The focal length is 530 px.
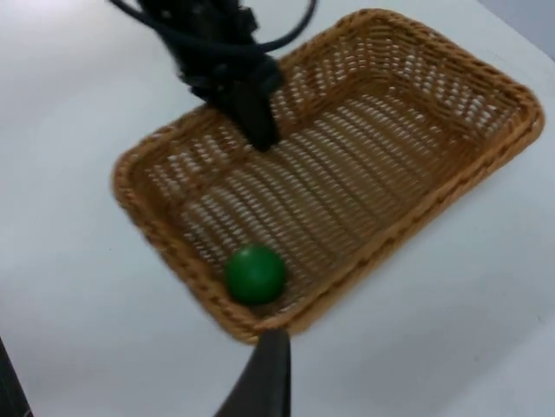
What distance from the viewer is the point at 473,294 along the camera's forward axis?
503 mm

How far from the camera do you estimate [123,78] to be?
0.638 m

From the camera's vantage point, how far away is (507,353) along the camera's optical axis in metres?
0.476

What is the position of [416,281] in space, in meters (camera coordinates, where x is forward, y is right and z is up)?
(0.508, 0.134, -0.055)

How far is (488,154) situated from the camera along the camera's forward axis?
0.431 m

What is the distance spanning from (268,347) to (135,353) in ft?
1.281

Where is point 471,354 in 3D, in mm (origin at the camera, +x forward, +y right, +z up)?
(474, 173, -116)

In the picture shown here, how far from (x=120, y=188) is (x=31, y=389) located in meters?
0.184

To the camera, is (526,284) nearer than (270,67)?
No

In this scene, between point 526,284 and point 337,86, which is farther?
point 337,86

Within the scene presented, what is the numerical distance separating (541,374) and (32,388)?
0.436 meters

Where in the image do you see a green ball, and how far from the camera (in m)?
(255,274), 0.448 m

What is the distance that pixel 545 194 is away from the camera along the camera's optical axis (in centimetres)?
56.6

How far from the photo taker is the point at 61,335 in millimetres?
471

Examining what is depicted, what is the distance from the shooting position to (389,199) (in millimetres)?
541

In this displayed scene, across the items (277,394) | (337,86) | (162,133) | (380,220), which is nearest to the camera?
(277,394)

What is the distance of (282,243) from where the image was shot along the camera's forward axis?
51.4 cm

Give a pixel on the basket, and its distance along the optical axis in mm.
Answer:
(485,155), 430 mm

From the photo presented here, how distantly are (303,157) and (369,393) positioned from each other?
250 mm
